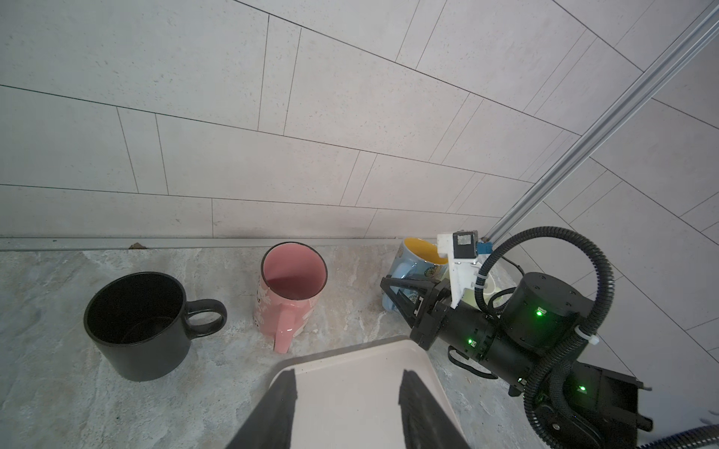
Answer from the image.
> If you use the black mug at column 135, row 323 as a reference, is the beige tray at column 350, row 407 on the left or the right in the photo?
right
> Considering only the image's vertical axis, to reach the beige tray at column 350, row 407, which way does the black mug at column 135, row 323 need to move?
down
